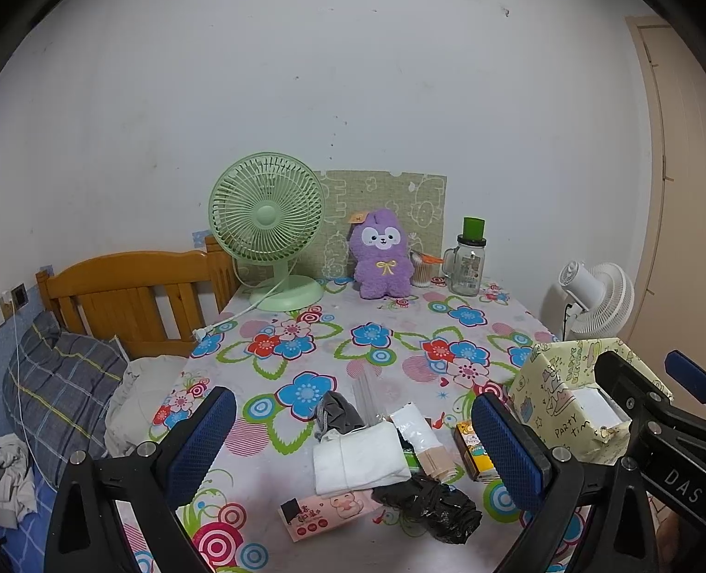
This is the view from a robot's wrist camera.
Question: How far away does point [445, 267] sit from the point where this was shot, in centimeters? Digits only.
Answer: 69.0

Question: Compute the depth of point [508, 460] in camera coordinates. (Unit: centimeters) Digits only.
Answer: 6.8

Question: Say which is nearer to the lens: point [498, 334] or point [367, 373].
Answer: point [367, 373]

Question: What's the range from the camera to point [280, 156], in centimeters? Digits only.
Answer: 45.0

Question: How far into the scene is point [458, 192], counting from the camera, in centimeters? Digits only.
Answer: 70.5

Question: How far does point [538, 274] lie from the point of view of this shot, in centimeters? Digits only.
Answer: 81.4

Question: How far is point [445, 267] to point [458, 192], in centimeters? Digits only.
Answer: 21.6

